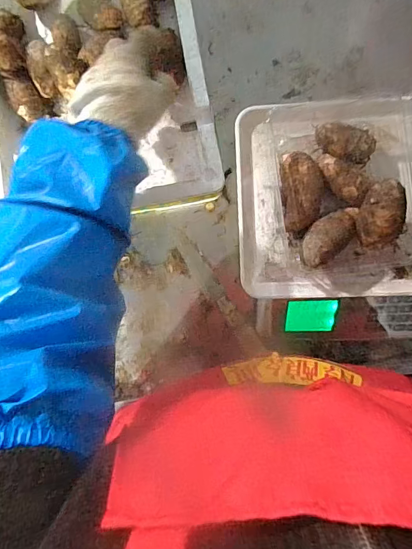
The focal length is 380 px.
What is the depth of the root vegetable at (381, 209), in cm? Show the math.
Edge pixels: (381, 179), (381, 247)
Actual size ≈ 6.5 cm
Apparent size = 247 - 179 = 68 px
Distance from the camera = focal length * actual size / apparent size = 380 * 6.5 / 68 = 36.3 cm
